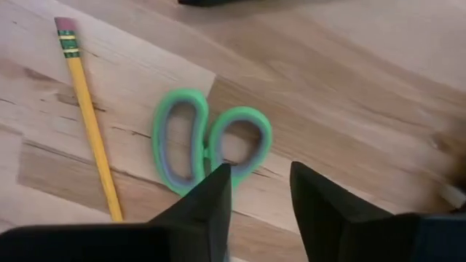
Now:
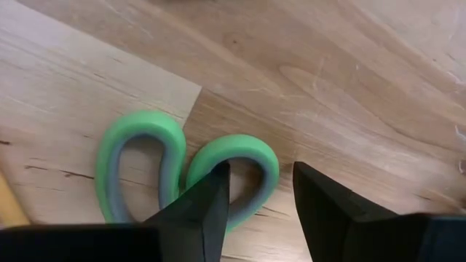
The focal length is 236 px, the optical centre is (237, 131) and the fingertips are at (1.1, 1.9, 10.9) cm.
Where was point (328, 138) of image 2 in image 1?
[307, 111]
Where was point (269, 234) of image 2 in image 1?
[268, 194]
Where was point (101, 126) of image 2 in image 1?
[155, 100]
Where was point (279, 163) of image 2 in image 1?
[272, 130]
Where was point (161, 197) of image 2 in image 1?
[191, 150]
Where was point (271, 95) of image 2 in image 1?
[262, 79]
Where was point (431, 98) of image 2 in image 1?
[386, 81]
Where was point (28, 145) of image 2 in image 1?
[113, 112]
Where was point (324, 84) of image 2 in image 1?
[300, 72]
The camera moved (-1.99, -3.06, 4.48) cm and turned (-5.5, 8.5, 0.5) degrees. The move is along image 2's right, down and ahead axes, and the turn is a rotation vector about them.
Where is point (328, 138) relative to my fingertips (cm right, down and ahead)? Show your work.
In image 1: (307, 111)
Lens distortion: small
Without the rotation = (307, 111) rotated by (5.5, -8.5, -0.5) degrees = (271, 88)
Disparity in x = 271 - 328 = -57 px
Pixels from centre = 271 - 237 = 34 px
Depth = (focal length · move right - pixels from centre · move ahead) / disparity = (236 · (-1.99) - 34 · 4.48) / (-57) = (-469.64 - 152.32) / (-57) = -621.96 / (-57) = 10.9 cm
Right of the camera = (x - centre x) · depth / focal length = (328 - 237) · 10.9 / 236 = 4.2 cm
Down from the camera = (y - centre y) · depth / focal length = (138 - 131) · 10.9 / 236 = 0.3 cm
Offset = (right, down, depth) - fingertips = (4.2, 0.3, 10.9) - (1.1, 1.9, 10.9) = (3.1, -1.6, 0.0) cm
Between the fingers? maybe
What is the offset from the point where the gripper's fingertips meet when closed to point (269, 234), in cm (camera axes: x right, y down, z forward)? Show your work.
In image 1: (268, 194)
Lens distortion: small
Without the rotation = (268, 194) rotated by (5.5, -8.5, -0.5) degrees = (233, 170)
Disparity in y = 170 - 234 = -64 px
Pixels from centre = 170 - 131 = 39 px
Depth = (focal length · move down - pixels from centre · move ahead) / disparity = (236 · (-3.06) - 39 · 4.48) / (-64) = (-722.16 - 174.72) / (-64) = -896.88 / (-64) = 14.0 cm
Right of the camera = (x - centre x) · depth / focal length = (269 - 237) · 14.0 / 236 = 1.9 cm
Down from the camera = (y - centre y) · depth / focal length = (234 - 131) · 14.0 / 236 = 6.1 cm
Offset = (right, down, depth) - fingertips = (1.9, 6.1, 14.0) - (1.1, 1.9, 10.9) = (0.8, 4.2, 3.1) cm
Between the fingers? no
